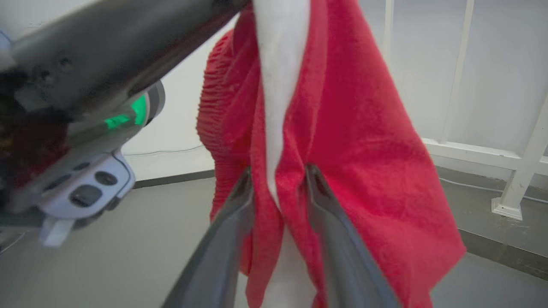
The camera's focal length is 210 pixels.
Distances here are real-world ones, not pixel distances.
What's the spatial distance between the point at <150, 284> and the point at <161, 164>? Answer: about 63.3 cm
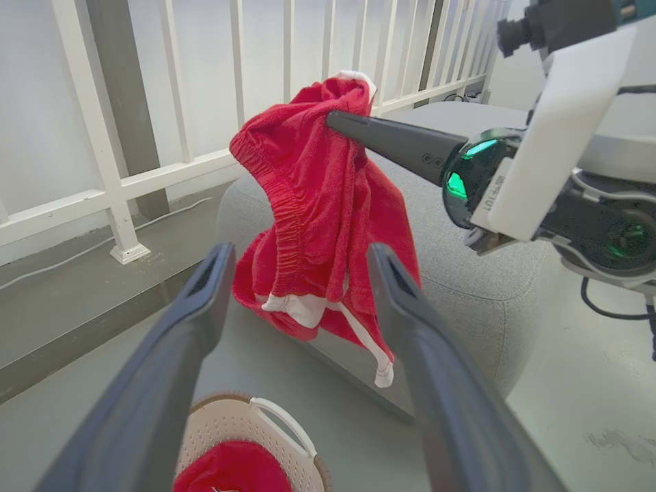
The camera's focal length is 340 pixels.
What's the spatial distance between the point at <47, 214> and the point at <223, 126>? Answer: about 69.1 cm
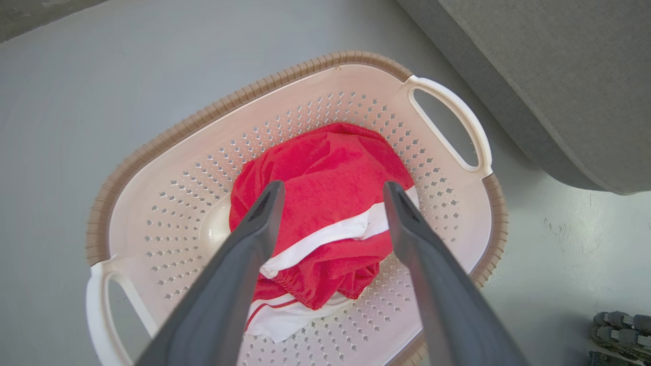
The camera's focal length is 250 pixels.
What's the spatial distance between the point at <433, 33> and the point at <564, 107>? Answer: about 18.7 cm
